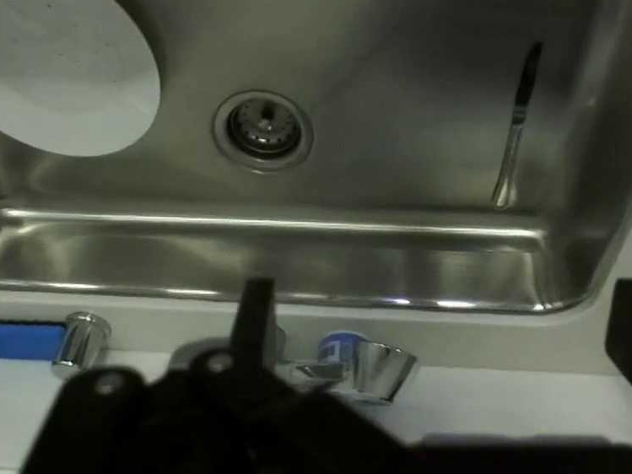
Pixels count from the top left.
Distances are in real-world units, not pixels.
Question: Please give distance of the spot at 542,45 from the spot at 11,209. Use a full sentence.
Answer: Going straight from the spot at 542,45 to the spot at 11,209 covers 0.638 meters.

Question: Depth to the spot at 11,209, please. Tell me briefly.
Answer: The spot at 11,209 sits 0.768 meters from the camera.

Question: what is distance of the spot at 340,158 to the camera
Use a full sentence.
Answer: In camera coordinates, the spot at 340,158 has a depth of 0.721 meters.

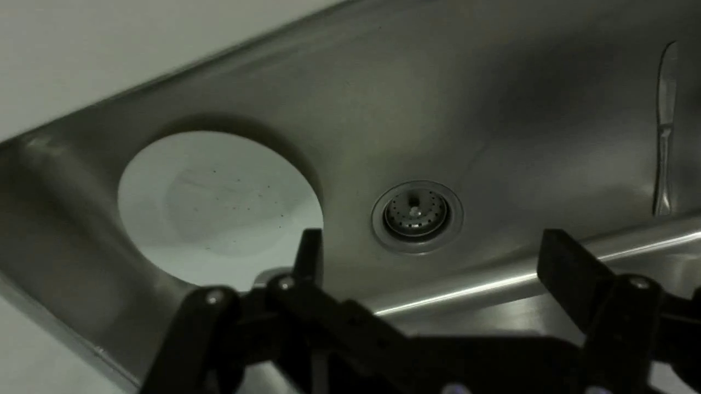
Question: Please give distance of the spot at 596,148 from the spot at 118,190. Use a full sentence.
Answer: Going straight from the spot at 596,148 to the spot at 118,190 covers 0.534 meters.

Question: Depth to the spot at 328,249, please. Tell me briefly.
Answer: The spot at 328,249 sits 0.528 meters from the camera.

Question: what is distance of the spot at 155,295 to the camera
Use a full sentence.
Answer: In camera coordinates, the spot at 155,295 has a depth of 0.510 meters.

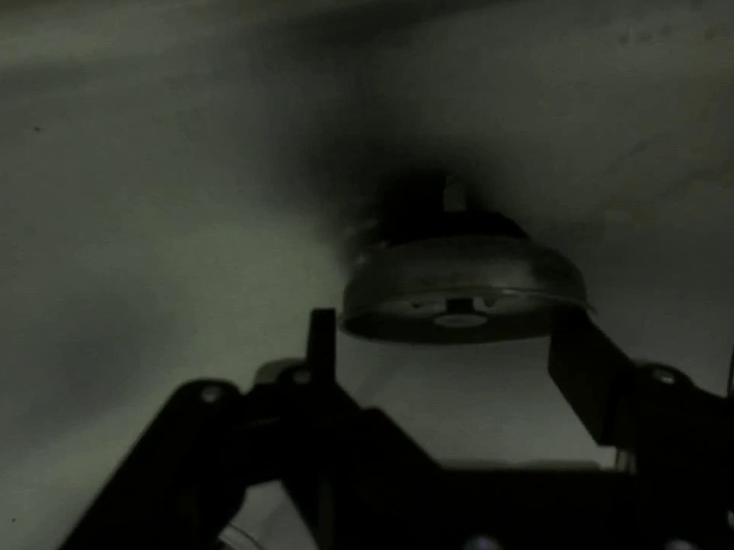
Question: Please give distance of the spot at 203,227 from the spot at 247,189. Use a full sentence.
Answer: Going straight from the spot at 203,227 to the spot at 247,189 covers 0.022 meters.

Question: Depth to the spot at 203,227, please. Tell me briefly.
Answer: The spot at 203,227 sits 0.202 meters from the camera.

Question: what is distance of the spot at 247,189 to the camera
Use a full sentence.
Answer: In camera coordinates, the spot at 247,189 has a depth of 0.197 meters.

